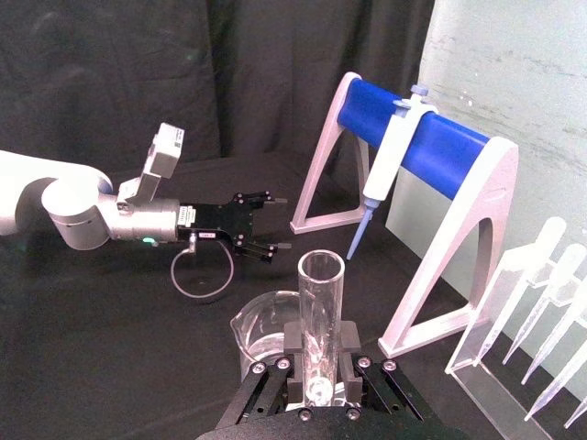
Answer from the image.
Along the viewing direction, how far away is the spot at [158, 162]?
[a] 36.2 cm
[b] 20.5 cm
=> a
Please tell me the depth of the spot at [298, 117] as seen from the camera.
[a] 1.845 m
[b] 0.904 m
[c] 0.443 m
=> b
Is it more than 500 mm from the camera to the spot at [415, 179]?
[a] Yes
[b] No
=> a
